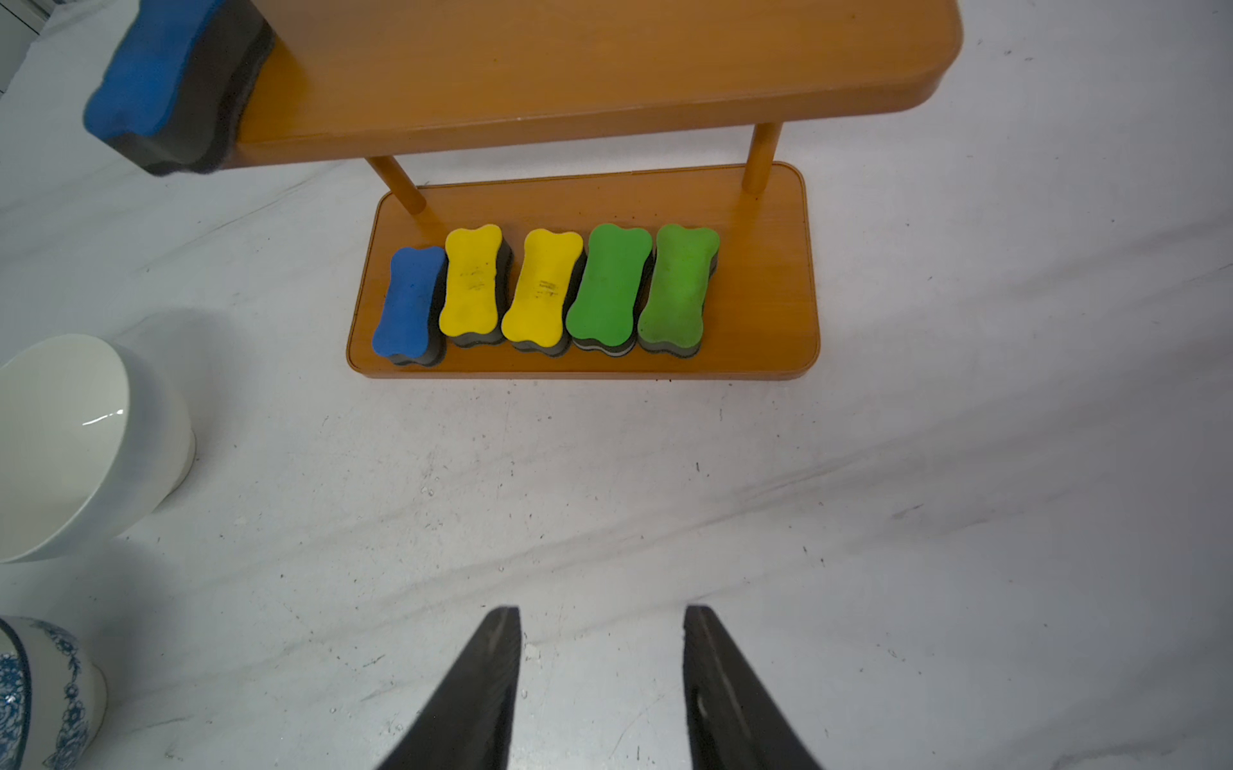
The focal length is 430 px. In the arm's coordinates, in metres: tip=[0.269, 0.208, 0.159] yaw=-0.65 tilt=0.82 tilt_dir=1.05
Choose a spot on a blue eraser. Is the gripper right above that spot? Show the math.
Blue eraser: pixel (408, 341)
Going straight down, the gripper lands at: (639, 585)
Offset right in the picture ≈ -0.135 m
Offset up in the picture ≈ 0.128 m
Picture right, in the arm's axes = (cos(yaw), sin(yaw)) = (cos(-0.65), sin(-0.65)) = (0.796, -0.605)
Picture up, in the arm's axes = (-sin(yaw), cos(yaw)) = (0.605, 0.796)
Move = offset right × picture right + offset up × picture up = -0.135 × (0.796, -0.605) + 0.128 × (0.605, 0.796) = (-0.030, 0.184) m
Goal = tip + move = (0.269, 0.208) + (-0.030, 0.184) = (0.239, 0.392) m
Length of the move = √((-0.030)² + 0.184²) = 0.186 m
Lined up (within 0.02 m)? 0.186 ≥ 0.02, so no
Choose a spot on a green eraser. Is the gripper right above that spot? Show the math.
Green eraser: pixel (618, 249)
Going straight down, the gripper lands at: (639, 585)
Offset right in the picture ≈ -0.007 m
Offset up in the picture ≈ 0.174 m
Picture right, in the arm's axes = (cos(yaw), sin(yaw)) = (cos(-0.65), sin(-0.65)) = (0.796, -0.605)
Picture up, in the arm's axes = (-sin(yaw), cos(yaw)) = (0.605, 0.796)
Move = offset right × picture right + offset up × picture up = -0.007 × (0.796, -0.605) + 0.174 × (0.605, 0.796) = (0.100, 0.143) m
Goal = tip + move = (0.269, 0.208) + (0.100, 0.143) = (0.369, 0.351) m
Length of the move = √(0.100² + 0.143²) = 0.174 m
Lined up (within 0.02 m)? 0.174 ≥ 0.02, so no
